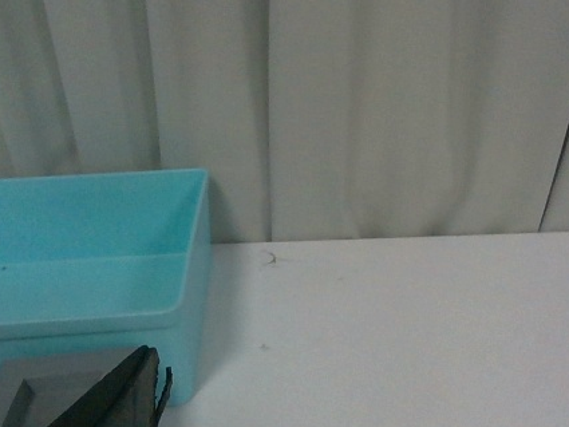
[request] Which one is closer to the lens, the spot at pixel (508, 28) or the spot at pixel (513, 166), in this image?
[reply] spot at pixel (508, 28)
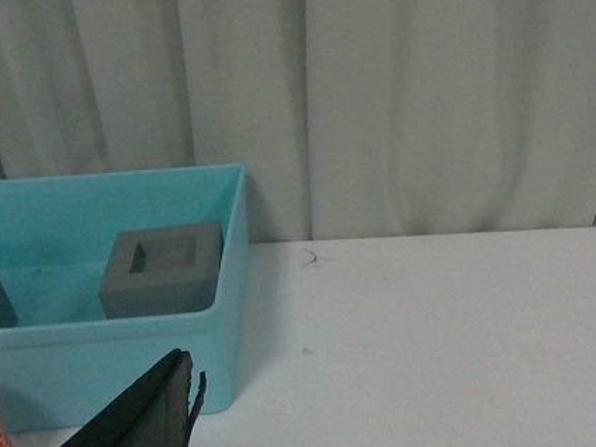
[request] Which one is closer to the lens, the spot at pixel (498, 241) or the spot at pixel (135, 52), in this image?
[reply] spot at pixel (135, 52)
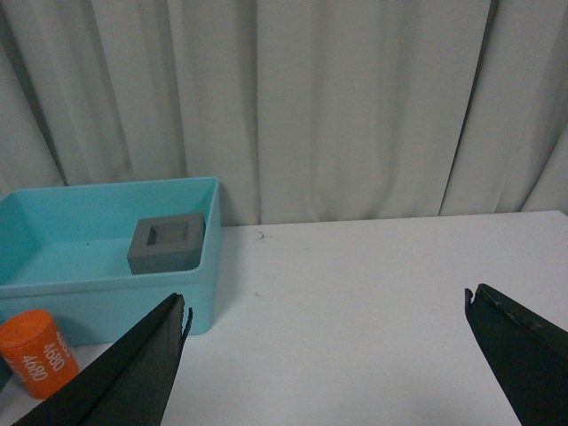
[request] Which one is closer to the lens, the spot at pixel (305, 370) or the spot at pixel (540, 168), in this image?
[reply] spot at pixel (305, 370)
